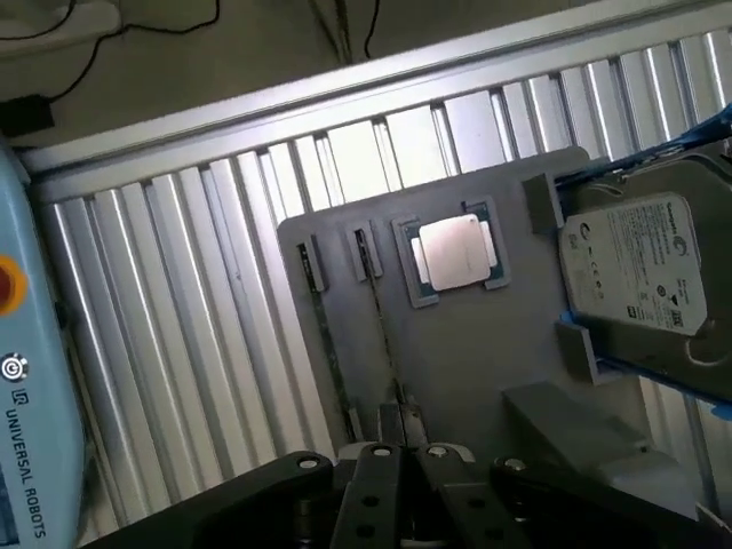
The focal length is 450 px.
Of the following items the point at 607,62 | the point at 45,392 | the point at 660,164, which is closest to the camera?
the point at 660,164

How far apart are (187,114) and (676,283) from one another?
0.292 meters

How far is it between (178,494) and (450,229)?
0.844 feet

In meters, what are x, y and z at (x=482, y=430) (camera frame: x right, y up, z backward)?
(0.077, -0.100, -0.297)

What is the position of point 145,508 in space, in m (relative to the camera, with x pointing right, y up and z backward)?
(-0.152, -0.159, -0.309)

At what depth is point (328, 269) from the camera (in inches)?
11.55

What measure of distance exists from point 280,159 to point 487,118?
139 mm

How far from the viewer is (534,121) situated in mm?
297

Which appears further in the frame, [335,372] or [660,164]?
[335,372]

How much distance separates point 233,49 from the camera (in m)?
1.144

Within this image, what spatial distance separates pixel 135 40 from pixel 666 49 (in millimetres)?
1256

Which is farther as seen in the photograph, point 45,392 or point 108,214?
point 108,214

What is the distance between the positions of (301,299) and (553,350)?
16.9 centimetres

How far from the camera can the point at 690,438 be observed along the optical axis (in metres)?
0.306

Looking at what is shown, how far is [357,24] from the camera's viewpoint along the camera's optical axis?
1.117 m

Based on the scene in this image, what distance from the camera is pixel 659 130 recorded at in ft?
0.974

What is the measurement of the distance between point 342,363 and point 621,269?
171 millimetres

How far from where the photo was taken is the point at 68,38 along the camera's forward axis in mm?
1134

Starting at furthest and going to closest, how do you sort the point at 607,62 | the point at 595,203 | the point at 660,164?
the point at 607,62 → the point at 595,203 → the point at 660,164

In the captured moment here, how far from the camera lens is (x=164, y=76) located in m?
1.151

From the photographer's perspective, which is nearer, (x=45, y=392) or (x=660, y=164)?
(x=660, y=164)

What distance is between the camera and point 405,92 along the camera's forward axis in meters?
0.295

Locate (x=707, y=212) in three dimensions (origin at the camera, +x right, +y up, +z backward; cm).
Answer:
(12.3, 2.4, -16.0)
